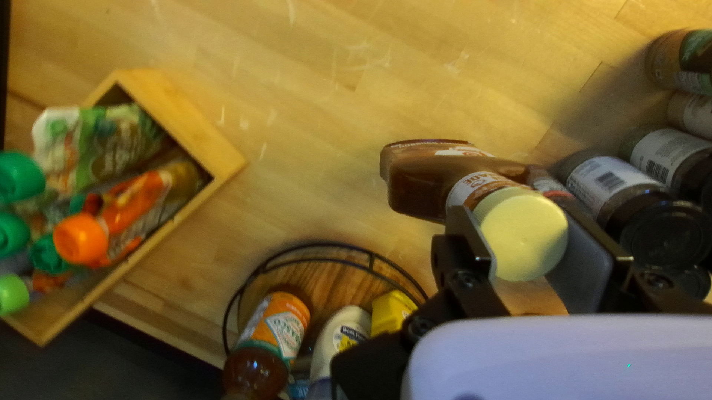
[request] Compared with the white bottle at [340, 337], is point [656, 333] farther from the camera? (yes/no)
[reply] No
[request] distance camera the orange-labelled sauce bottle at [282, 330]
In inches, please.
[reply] Around 14.0 inches
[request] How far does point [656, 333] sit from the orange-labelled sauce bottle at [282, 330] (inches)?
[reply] Around 12.5 inches
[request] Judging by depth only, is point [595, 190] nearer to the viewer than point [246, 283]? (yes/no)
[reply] Yes
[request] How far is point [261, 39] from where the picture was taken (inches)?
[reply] Around 13.7 inches
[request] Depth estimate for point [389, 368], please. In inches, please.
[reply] Around 3.8 inches
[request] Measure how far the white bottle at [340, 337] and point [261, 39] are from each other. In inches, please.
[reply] Around 11.4 inches
